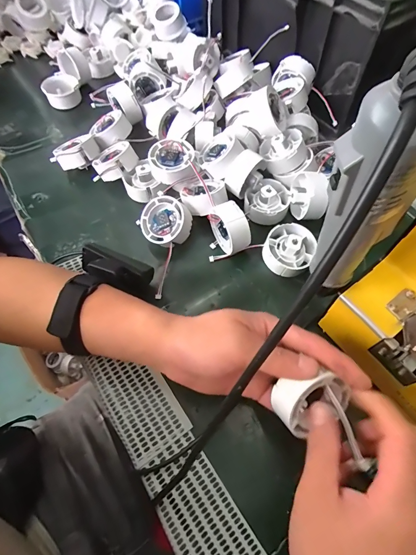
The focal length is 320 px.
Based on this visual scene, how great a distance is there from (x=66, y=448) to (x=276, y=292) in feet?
1.153

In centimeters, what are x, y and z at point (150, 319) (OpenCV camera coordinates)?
(-4.5, 3.3, 25.7)

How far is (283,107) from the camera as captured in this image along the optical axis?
38.9 cm

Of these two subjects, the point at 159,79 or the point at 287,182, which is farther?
the point at 159,79

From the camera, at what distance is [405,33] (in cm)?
34.8

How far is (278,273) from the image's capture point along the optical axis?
0.344m

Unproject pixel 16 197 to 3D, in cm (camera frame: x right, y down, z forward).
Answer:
(-24.9, -10.5, 42.3)

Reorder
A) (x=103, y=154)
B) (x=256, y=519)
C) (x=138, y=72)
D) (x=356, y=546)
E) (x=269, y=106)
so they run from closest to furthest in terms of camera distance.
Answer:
(x=356, y=546)
(x=256, y=519)
(x=269, y=106)
(x=103, y=154)
(x=138, y=72)

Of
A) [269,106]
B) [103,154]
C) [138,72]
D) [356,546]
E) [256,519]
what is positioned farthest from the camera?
[138,72]

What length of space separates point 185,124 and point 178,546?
442 mm

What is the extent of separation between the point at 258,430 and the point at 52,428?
1.077 ft

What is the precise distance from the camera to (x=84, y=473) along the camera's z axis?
43.7cm

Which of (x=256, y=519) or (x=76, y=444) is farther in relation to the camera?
(x=76, y=444)

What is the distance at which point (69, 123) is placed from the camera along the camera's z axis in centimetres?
52.2

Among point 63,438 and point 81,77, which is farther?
point 81,77

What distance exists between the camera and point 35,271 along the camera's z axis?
0.305 m

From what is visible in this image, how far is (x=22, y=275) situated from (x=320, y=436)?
27.9cm

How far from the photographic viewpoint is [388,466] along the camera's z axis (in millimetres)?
186

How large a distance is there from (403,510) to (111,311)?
0.229 meters

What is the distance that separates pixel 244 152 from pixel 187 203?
8.9 centimetres

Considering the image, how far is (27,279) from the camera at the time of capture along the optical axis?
0.298 m

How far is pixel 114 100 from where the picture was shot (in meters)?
0.456

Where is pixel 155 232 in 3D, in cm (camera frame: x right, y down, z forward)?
(-6.0, -5.2, 36.5)
